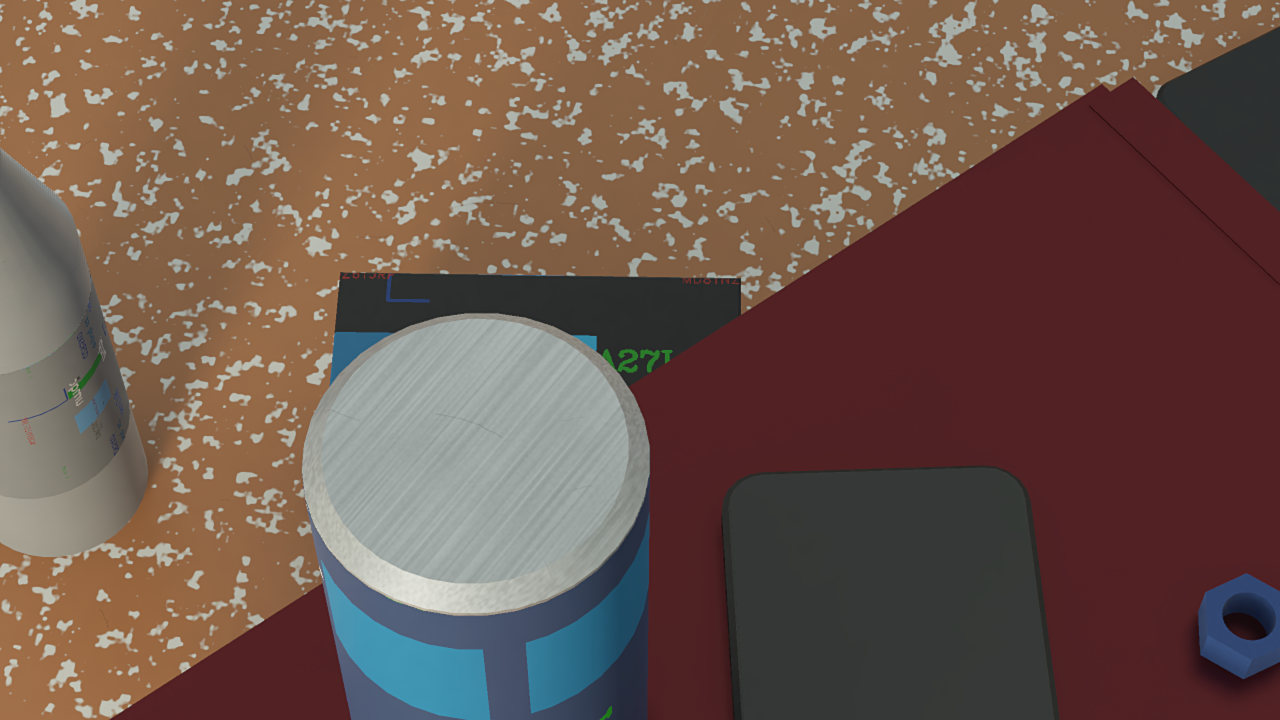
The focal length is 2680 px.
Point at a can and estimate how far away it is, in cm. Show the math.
Position in the image: (483, 525)
Edges: (309, 516), (648, 516)
Size in pixels = 648 - 309 = 339 px
Real size ~ 6.4 cm
Distance from the camera = focal length * real size / size in pixels = 2680 * 6.4 / 339 = 50.6 cm
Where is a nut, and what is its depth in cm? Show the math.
Position in the image: (1227, 643)
Edges: (1239, 577), (1239, 675)
Size in pixels = 675 - 577 = 98 px
Real size ~ 2.2 cm
Distance from the camera = focal length * real size / size in pixels = 2680 * 2.2 / 98 = 60.2 cm
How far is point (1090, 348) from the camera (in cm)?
66.2
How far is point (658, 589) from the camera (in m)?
0.625
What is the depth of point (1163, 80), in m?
1.014
